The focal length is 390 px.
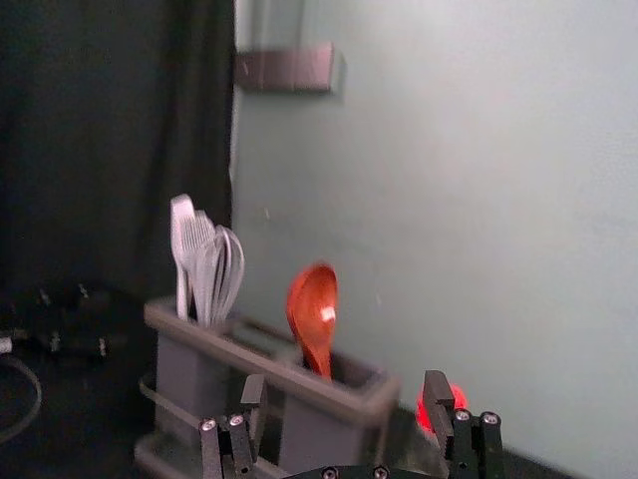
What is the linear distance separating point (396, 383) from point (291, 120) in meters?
0.746

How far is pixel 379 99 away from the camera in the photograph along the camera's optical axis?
2.641 feet

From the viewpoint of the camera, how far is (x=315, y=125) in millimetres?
883

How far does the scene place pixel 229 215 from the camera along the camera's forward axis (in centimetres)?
102.3

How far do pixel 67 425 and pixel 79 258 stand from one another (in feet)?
1.700

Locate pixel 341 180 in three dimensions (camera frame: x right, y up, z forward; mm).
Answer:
(51, 133, 868)

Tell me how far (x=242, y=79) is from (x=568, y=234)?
76.3 centimetres

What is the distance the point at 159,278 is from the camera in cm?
95.6

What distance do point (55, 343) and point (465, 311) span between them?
0.672 m

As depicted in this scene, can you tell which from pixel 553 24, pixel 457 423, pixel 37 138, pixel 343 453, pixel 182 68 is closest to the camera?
pixel 457 423

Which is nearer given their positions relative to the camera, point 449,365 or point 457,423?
point 457,423

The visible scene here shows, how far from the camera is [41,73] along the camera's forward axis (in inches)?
28.12

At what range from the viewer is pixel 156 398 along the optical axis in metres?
0.369

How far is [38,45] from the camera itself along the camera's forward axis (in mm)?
701

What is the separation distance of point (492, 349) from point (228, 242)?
2.001 ft

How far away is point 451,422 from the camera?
0.131 meters

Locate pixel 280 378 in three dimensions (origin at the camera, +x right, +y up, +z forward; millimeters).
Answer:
(-27, -99, 281)

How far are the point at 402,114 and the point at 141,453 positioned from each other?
2.305 ft

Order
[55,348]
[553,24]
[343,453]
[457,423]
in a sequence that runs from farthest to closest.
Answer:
[553,24] → [55,348] → [343,453] → [457,423]

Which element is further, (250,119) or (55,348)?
(250,119)

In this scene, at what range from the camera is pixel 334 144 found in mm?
866

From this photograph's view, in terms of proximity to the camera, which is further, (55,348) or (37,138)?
(37,138)

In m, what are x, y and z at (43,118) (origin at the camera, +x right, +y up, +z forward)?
(-0.520, 0.231, 0.734)
